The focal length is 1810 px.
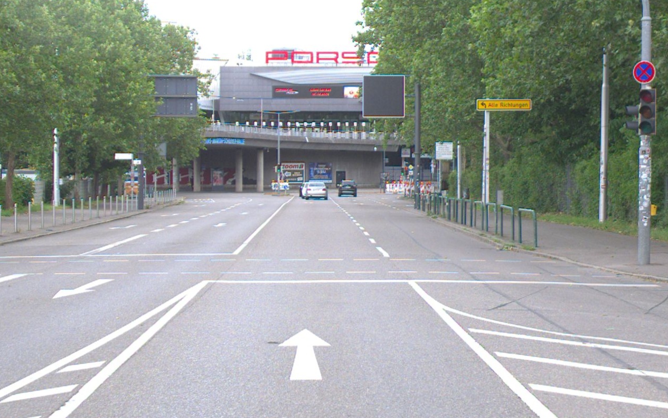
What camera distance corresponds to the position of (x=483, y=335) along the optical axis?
60.6 ft

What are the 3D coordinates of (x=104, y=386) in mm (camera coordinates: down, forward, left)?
(1352, 13878, 1755)

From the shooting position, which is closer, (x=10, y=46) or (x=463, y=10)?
(x=10, y=46)

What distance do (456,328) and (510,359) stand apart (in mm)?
3507

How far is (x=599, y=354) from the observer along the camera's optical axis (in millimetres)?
16661

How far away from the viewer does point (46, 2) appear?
66729 mm

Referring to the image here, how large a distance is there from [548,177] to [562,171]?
454 centimetres

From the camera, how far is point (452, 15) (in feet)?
235

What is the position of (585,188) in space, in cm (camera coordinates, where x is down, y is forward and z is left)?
(-75, 6734, -939)

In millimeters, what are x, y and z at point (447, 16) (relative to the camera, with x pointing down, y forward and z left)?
(-7624, 72161, -4518)

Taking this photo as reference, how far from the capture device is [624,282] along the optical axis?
94.4 feet

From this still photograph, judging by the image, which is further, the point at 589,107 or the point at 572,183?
the point at 572,183

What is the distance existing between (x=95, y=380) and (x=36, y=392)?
831mm

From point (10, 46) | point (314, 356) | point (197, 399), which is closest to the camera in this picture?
point (197, 399)

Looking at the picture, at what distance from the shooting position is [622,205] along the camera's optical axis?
5670cm

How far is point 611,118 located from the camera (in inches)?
2515

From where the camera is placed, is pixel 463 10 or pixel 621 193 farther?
pixel 463 10

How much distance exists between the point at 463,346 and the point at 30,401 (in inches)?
213

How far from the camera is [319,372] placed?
14.8 metres

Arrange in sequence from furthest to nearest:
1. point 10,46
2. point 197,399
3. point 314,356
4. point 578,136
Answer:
point 578,136 → point 10,46 → point 314,356 → point 197,399

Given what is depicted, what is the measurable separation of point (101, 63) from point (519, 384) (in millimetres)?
65886

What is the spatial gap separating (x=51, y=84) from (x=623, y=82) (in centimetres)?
2246

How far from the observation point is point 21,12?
6478cm
